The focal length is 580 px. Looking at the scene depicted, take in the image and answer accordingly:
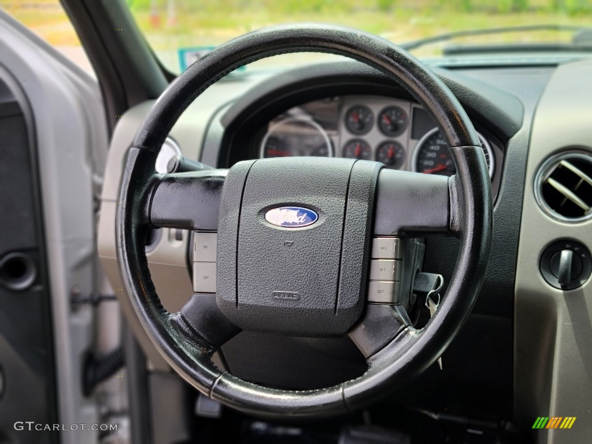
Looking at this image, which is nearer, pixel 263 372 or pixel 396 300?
pixel 396 300

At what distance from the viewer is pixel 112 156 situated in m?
1.37

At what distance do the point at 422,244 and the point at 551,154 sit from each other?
0.31 m

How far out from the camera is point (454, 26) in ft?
5.01

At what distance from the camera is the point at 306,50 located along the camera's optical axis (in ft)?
2.77

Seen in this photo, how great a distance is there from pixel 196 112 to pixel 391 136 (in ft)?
1.49

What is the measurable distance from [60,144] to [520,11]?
4.06ft

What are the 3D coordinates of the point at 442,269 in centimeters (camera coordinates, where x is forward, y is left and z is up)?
(110, -28, -9)

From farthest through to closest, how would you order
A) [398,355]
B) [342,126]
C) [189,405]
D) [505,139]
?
[189,405] > [342,126] > [505,139] > [398,355]

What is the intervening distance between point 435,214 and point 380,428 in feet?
2.91

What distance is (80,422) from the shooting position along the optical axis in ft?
5.56

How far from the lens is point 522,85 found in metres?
1.29

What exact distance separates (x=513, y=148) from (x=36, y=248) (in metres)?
1.22

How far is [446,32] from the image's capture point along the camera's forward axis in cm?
155

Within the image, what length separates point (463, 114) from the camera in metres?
0.78

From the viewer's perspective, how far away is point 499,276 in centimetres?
105

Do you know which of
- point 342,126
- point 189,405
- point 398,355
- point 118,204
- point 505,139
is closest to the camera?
point 398,355

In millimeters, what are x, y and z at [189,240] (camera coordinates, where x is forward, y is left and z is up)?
(1228, 225, -40)

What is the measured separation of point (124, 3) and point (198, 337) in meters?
0.91

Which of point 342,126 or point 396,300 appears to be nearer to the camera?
point 396,300

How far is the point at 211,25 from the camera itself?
5.25ft

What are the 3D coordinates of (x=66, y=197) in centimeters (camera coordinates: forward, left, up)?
(159, 63, 7)

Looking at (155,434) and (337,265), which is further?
(155,434)
